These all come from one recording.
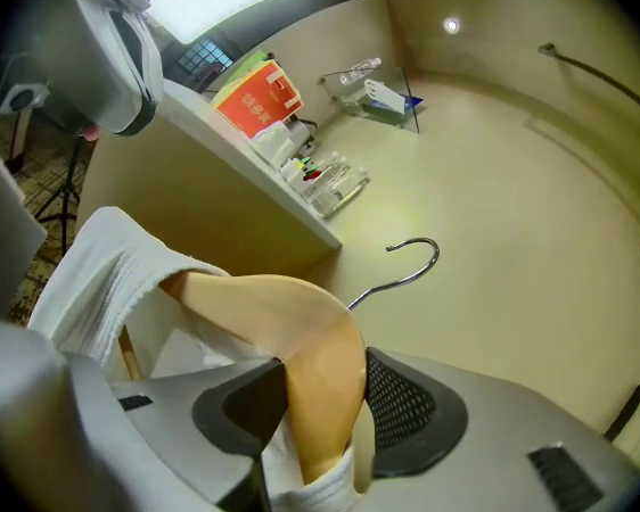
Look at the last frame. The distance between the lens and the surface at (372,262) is 44.8 cm.
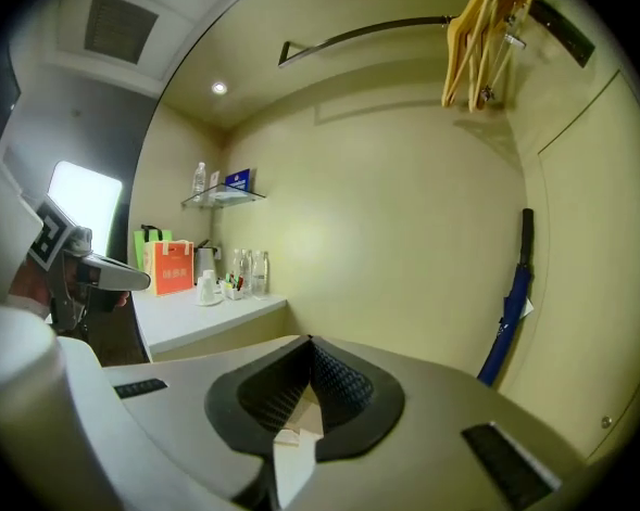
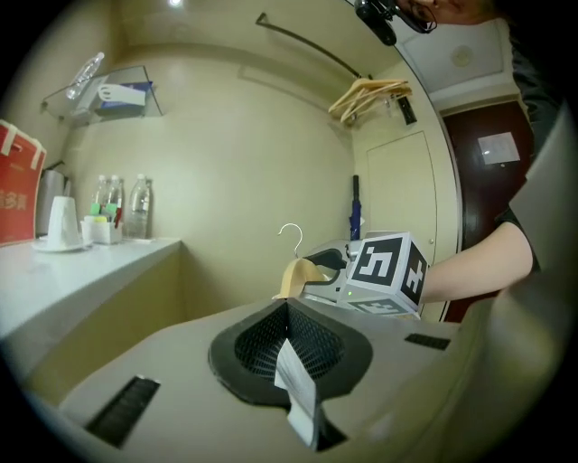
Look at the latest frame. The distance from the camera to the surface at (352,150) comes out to 82.5 cm.
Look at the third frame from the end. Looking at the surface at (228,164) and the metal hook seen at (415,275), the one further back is the metal hook seen at (415,275).
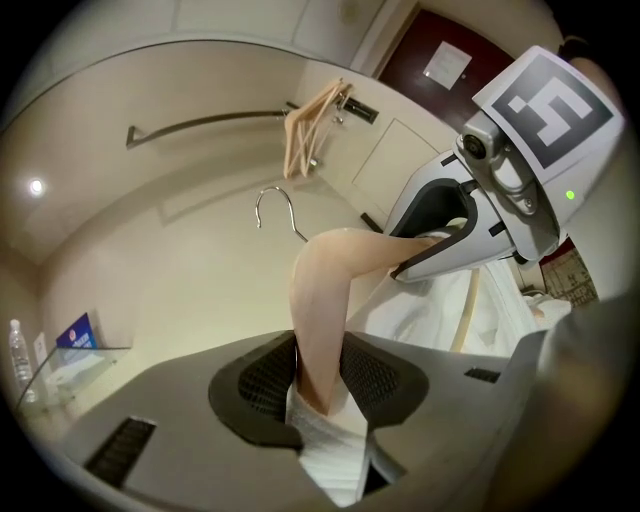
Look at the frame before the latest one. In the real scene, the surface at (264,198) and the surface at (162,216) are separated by 39.7 cm, point to point.
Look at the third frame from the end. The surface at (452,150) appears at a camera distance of 41.5 cm.
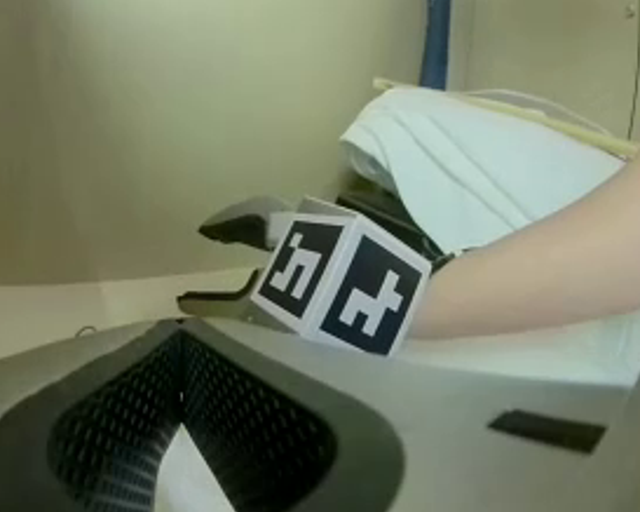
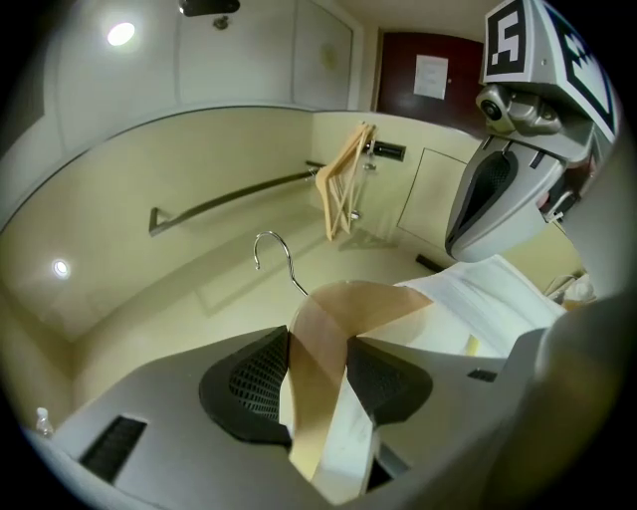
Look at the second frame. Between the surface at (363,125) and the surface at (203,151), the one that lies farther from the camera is the surface at (203,151).
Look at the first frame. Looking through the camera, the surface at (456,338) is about 27.7 cm away.
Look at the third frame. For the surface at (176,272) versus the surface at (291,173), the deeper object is the surface at (291,173).
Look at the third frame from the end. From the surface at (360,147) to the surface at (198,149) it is 78.9 cm.
